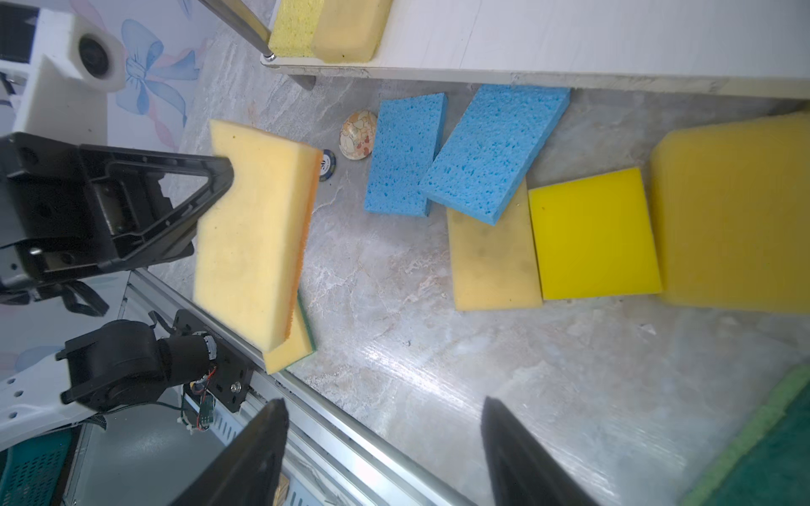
If the bright yellow sponge at (595, 245) stays put and the blue sponge at (473, 176) is nudged so they touch, which way is the blue sponge at (473, 176) nudged, left or right, as the camera sees it?
[A] right
[B] left
Answer: A
In the camera view, does sliding the blue sponge at (473, 176) toward the bright yellow sponge at (595, 245) mean moving it left or right?
[A] right
[B] left
Answer: A
